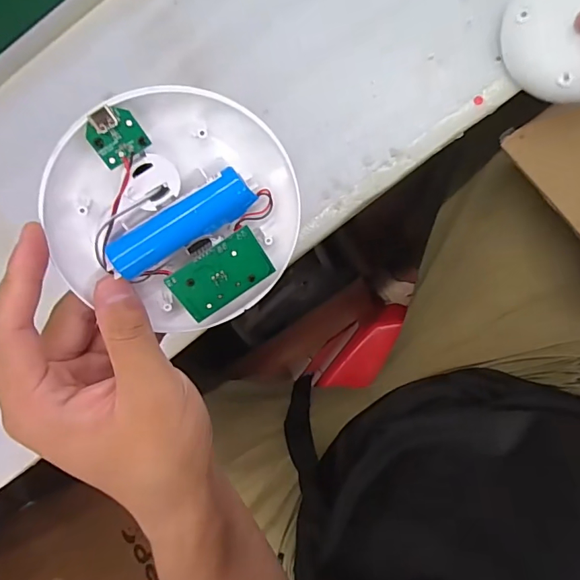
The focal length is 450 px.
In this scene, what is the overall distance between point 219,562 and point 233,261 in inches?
6.17

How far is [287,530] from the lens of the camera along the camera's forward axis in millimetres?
491

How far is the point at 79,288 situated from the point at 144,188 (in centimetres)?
5.6

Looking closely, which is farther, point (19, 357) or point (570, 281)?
point (570, 281)

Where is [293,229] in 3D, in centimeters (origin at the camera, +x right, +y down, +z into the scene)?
(0.2, -3.0, 22.1)

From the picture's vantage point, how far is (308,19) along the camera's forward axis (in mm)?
385

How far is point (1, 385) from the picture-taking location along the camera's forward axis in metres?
0.182

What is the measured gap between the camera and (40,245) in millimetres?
180

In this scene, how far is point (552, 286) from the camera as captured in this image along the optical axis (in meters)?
0.456

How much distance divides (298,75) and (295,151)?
0.068 metres

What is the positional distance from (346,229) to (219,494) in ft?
2.186

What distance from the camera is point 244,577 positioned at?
26.0 cm

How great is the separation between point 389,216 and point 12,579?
2.799ft

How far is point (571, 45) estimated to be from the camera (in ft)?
1.082

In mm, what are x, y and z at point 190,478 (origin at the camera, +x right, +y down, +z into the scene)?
(-45, 86, 205)

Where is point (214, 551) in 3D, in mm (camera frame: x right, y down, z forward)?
(-38, 133, 229)

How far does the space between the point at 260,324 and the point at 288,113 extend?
54.0cm

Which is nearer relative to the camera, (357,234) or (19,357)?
(19,357)

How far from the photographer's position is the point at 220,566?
0.235 m

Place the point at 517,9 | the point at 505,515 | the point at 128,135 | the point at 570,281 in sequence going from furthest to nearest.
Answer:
1. the point at 570,281
2. the point at 517,9
3. the point at 505,515
4. the point at 128,135

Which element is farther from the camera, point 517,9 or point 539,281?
point 539,281

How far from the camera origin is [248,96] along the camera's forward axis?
14.68 inches

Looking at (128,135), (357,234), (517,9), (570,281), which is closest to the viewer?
(128,135)
